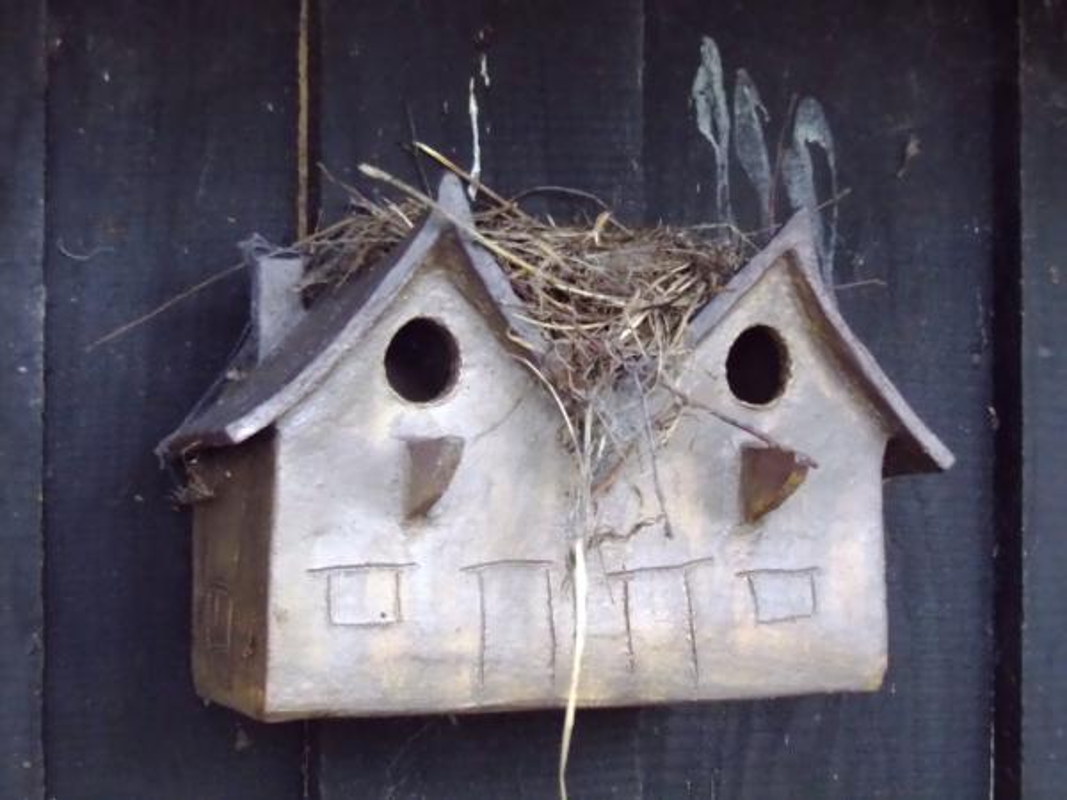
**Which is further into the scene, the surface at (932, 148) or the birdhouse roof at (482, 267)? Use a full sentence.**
Given the surface at (932, 148) and the birdhouse roof at (482, 267), the farther one from the lens is the surface at (932, 148).

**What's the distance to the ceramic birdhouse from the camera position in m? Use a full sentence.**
Along the camera's viewing axis, the ceramic birdhouse is 1.28 m out.

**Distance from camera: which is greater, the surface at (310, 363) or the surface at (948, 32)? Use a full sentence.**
Between the surface at (948, 32) and the surface at (310, 363), the one that lies farther from the camera is the surface at (948, 32).

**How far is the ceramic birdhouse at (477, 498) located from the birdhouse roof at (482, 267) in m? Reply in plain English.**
Straight-line distance, the ceramic birdhouse at (477, 498) to the birdhouse roof at (482, 267): 0.10 m.

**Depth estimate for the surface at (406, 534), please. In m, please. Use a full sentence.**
Relative to the camera, the surface at (406, 534) sits at a depth of 1.27 m.

